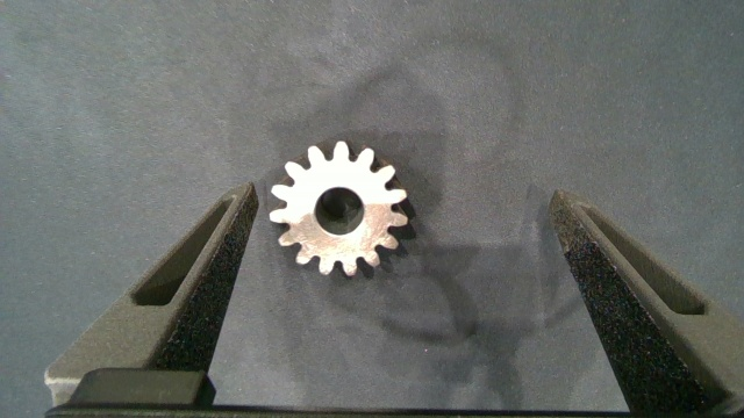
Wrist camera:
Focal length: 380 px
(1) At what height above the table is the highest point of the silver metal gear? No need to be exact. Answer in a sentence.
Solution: Its top is 25 mm up.
